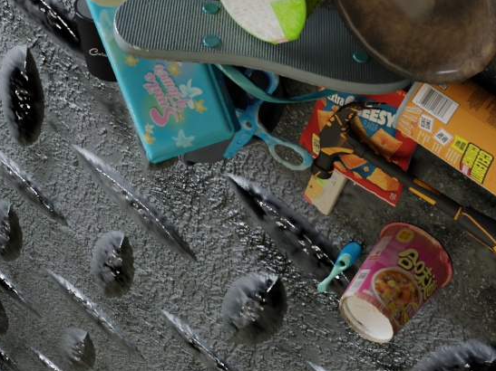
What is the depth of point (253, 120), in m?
0.828
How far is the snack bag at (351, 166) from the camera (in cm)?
85.2
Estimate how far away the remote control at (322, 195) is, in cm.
95.5
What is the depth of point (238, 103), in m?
0.848
